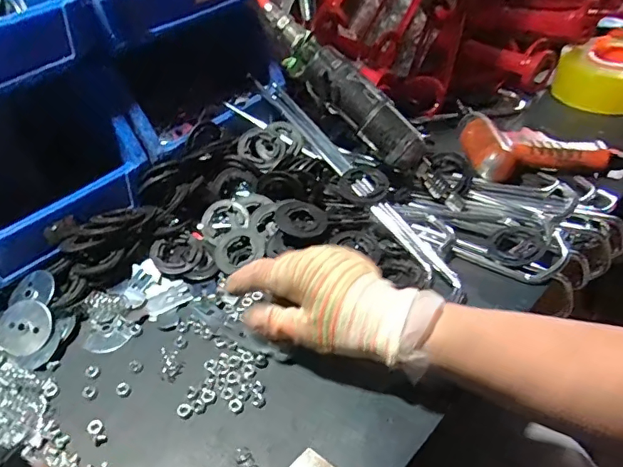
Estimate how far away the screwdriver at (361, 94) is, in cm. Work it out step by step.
Edges: (260, 13), (463, 205)
Actual size across the view ~ 27.1 cm
Size in pixels = sqrt((463 - 260)**2 + (205 - 13)**2) = 279 px
Focal length ~ 480 px
Depth = focal length * actual size / size in pixels = 480 * 27.1 / 279 = 46.6 cm
